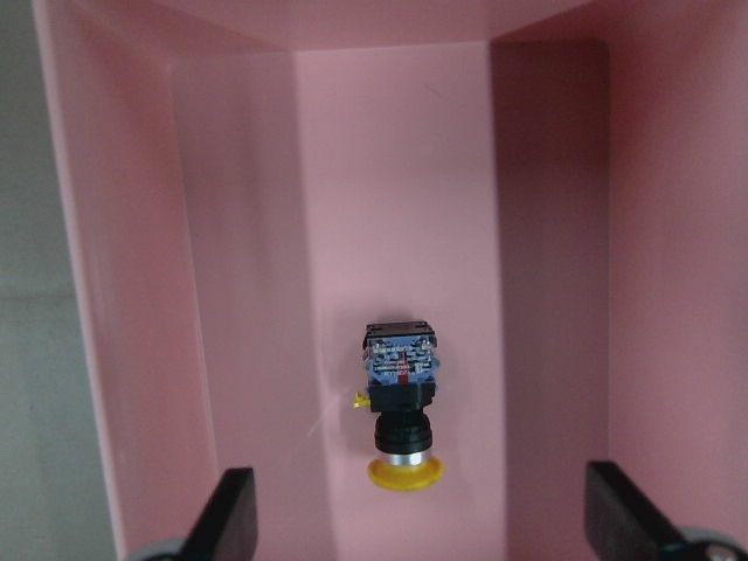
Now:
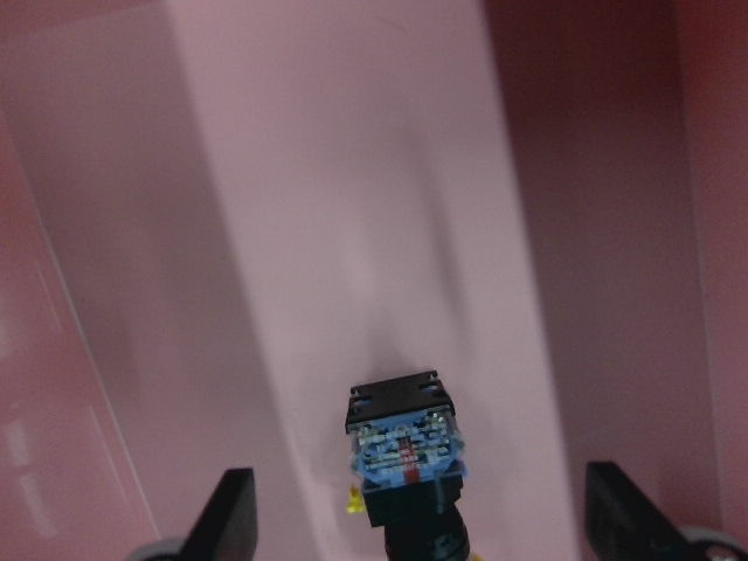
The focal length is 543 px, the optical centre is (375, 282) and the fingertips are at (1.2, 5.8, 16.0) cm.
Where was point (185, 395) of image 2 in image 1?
[252, 314]
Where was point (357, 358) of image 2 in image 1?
[374, 304]
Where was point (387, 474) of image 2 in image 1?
[387, 375]
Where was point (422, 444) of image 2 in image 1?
[413, 359]
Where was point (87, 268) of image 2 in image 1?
[205, 213]
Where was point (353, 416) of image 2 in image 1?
[371, 335]
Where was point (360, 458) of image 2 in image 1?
[371, 363]
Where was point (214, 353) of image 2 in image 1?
[278, 286]
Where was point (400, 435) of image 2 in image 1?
[400, 350]
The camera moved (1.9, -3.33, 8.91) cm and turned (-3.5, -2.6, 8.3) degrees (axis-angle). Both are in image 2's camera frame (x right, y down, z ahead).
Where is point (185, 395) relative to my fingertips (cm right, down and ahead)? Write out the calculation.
Same point in image 1: (252, 314)
Lens distortion: small
Without the rotation = (252, 314) rotated by (3.5, 2.6, -8.3) degrees = (281, 296)
Parallax in y = 296 - 395 = -99 px
Pixels from centre = 296 - 282 = 14 px
Depth = (focal length * move down - pixels from centre * move ahead) / parallax = (543 * (-3.33) - 14 * 8.91) / (-99) = (-1808.19 - 124.74) / (-99) = -1932.93 / (-99) = 19.5 cm
Right of the camera = (x - centre x) * depth / focal length = (185 - 375) * 19.5 / 543 = -6.8 cm
Down from the camera = (y - centre y) * depth / focal length = (395 - 282) * 19.5 / 543 = 4.1 cm
Offset = (right, down, depth) - fingertips = (-6.8, 4.1, 19.5) - (1.2, 5.8, 16.0) = (-8.0, -1.7, 3.5) cm
Between the fingers? no
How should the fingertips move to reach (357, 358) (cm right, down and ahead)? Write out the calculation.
Same point in image 1: (374, 304)
Lens distortion: small
Without the rotation = (374, 304) rotated by (3.5, 2.6, -8.3) degrees = (399, 269)
Parallax in y = 269 - 358 = -89 px
Pixels from centre = 269 - 282 = -13 px
Depth = (focal length * move down - pixels from centre * move ahead) / parallax = (543 * (-3.33) - (-13) * 8.91) / (-89) = (-1808.19 - (-115.83)) / (-89) = -1692.36 / (-89) = 19.0 cm
Right of the camera = (x - centre x) * depth / focal length = (357 - 375) * 19.0 / 543 = -0.6 cm
Down from the camera = (y - centre y) * depth / focal length = (358 - 282) * 19.0 / 543 = 2.7 cm
Offset = (right, down, depth) - fingertips = (-0.6, 2.7, 19.0) - (1.2, 5.8, 16.0) = (-1.8, -3.1, 3.0) cm
Between the fingers? no
